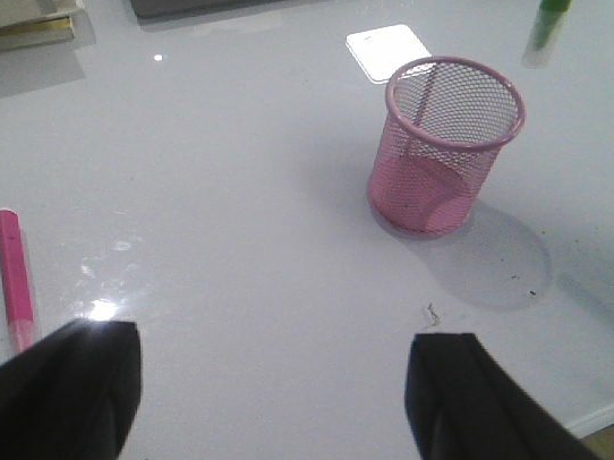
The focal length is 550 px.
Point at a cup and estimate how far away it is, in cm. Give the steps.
Position in the image: (454, 111)
Edges: (386, 219), (479, 64)
Size in pixels = √((479 - 386)² + (219 - 64)²) = 181 px
Actual size ≈ 12.3 cm
Distance = focal length × actual size / size in pixels = 550 × 12.3 / 181 = 37.4 cm
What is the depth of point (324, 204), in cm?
42.7
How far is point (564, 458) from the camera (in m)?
0.075
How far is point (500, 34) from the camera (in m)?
0.566
